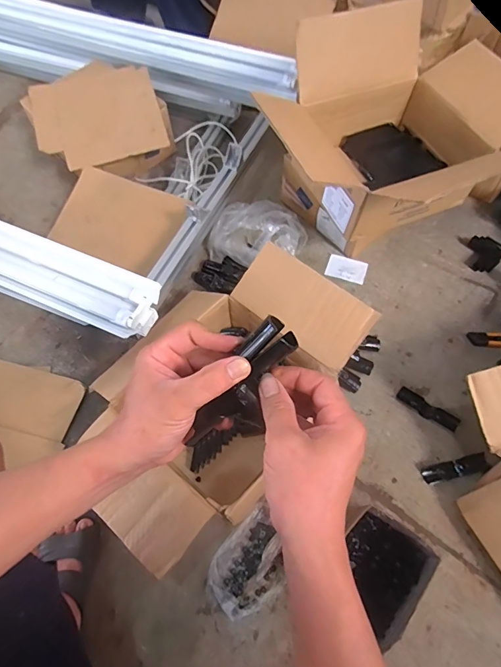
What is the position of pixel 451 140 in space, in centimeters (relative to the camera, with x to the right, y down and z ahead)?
(46.8, -44.5, 95.7)

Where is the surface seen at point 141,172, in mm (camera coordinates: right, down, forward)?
(-318, -462, 1177)

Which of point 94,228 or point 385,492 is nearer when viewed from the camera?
point 385,492

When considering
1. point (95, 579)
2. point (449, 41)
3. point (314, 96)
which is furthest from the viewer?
point (449, 41)

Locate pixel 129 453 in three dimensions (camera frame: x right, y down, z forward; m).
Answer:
(-0.099, 0.099, 0.318)

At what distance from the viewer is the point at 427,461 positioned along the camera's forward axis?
76.1cm

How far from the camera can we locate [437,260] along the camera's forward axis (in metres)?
1.020

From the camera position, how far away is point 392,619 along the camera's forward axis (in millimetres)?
601

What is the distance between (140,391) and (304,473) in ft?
0.489

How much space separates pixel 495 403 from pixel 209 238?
0.715 m

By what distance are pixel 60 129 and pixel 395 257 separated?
92.4cm

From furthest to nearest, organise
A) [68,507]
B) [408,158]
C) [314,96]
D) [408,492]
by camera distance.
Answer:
1. [408,158]
2. [314,96]
3. [408,492]
4. [68,507]

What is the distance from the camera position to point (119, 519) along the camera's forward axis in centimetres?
61.0

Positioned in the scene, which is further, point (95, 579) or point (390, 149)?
point (390, 149)

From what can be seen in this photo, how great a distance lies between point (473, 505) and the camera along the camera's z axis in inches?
27.08

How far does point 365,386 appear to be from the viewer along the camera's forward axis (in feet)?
2.740

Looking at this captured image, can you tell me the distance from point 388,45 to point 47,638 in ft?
3.804

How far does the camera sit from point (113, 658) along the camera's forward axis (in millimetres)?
617

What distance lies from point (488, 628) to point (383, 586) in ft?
0.615

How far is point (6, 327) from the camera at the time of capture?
91.6cm

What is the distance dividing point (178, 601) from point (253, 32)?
5.239 feet

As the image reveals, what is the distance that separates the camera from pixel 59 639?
39.1 cm
